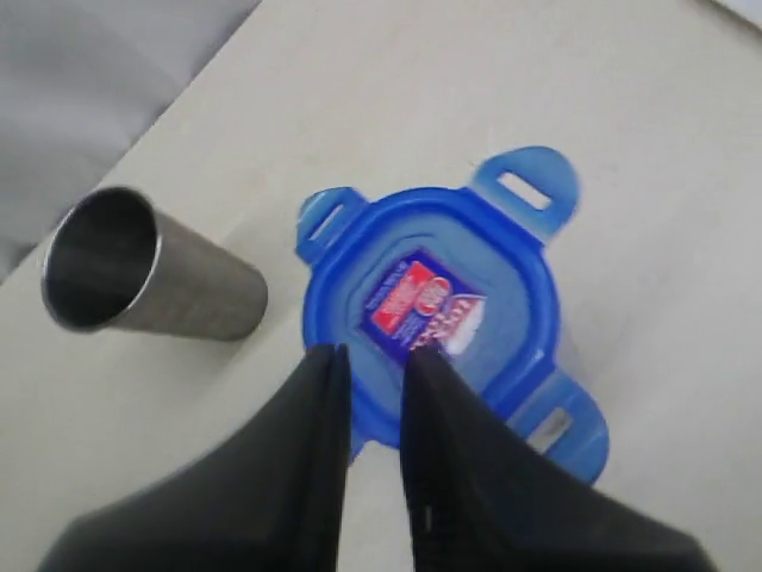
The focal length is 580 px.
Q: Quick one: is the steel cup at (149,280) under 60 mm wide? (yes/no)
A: no
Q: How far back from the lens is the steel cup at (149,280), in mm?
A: Estimated at 307 mm.
